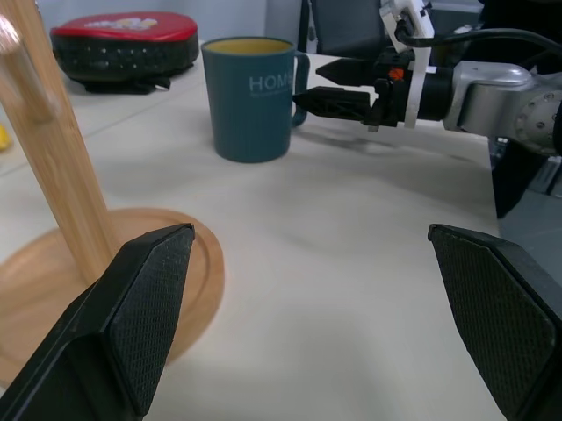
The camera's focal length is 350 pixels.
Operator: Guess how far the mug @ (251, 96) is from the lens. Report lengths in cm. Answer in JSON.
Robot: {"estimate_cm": 28}
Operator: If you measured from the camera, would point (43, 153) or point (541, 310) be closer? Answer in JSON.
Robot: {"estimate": "point (541, 310)"}
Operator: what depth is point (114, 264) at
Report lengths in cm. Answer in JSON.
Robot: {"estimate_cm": 7}
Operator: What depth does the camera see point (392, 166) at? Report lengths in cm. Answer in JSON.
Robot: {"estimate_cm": 33}
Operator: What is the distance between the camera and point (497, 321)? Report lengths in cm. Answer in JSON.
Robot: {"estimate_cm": 7}
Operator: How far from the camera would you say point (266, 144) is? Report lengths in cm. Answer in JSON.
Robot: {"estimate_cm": 32}
